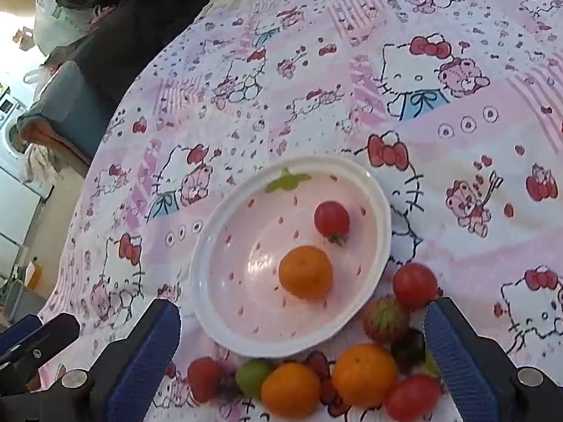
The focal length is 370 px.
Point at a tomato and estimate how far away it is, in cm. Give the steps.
Pixel: (414, 283)
Endpoints: (396, 297), (433, 273)
Size in the image = √((433 − 396)² + (297 − 273)²) = 44 px
Physical size ≈ 3.0 cm
Distance from the camera = focal length × physical size / size in the image = 370 × 3.0 / 44 = 25.2 cm
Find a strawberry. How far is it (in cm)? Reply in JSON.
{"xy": [384, 316], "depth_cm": 22.5}
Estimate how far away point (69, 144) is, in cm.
56.8
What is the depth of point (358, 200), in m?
0.327
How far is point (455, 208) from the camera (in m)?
0.276
